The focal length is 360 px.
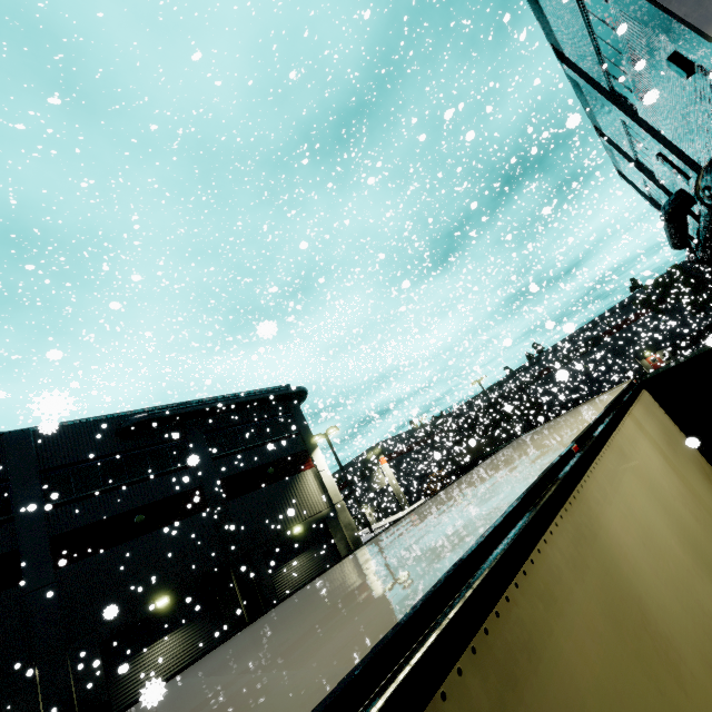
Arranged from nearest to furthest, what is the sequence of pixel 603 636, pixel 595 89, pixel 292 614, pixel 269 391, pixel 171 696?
1. pixel 603 636
2. pixel 171 696
3. pixel 292 614
4. pixel 595 89
5. pixel 269 391

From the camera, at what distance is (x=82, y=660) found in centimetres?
1479

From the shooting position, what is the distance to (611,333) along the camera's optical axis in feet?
176

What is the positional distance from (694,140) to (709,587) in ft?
42.6

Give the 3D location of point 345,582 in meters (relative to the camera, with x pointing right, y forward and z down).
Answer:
(-0.08, 2.80, 1.78)

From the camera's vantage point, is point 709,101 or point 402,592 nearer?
point 402,592

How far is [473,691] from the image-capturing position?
1340mm

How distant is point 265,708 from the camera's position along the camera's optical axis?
4.34 feet

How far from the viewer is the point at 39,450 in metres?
17.9

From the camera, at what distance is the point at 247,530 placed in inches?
842

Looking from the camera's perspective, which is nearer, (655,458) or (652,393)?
(655,458)

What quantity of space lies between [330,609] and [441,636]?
1.10 m

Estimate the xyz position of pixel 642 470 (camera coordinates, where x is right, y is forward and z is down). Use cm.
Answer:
(314, 390, 125)

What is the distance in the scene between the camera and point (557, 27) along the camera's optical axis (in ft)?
39.5

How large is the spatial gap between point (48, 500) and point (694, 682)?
75.6 feet

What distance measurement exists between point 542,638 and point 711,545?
143 inches

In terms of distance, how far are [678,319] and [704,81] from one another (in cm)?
5513

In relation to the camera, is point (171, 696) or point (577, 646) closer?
point (577, 646)

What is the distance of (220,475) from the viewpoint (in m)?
22.3

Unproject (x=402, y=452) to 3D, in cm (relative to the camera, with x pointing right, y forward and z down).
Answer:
(792, 6106, 1651)

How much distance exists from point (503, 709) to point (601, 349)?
65.3 meters

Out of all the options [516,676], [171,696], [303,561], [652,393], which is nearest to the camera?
[516,676]

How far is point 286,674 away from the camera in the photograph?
1.54 meters
